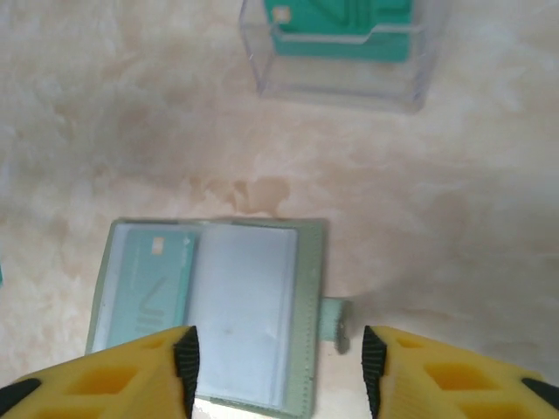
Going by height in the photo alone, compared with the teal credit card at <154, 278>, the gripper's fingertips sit lower.
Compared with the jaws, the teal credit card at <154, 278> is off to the left.
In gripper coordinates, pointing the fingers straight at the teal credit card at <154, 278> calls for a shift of 8.0 centimetres left and 6.0 centimetres down.
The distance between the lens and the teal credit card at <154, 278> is 21.8 centimetres.
